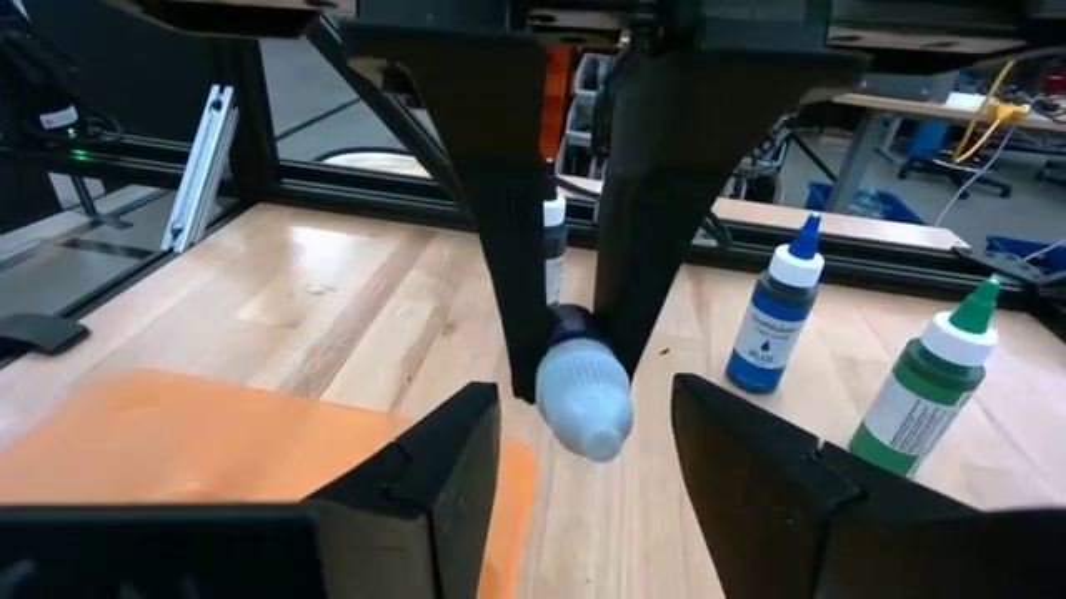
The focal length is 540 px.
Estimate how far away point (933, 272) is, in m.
0.476
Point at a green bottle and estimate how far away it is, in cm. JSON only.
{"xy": [938, 371], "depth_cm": 25.5}
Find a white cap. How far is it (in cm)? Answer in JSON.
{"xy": [963, 348], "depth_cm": 24.7}
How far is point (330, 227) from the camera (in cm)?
48.8
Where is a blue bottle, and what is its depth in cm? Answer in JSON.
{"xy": [787, 288], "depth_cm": 30.3}
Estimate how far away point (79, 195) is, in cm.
212.2
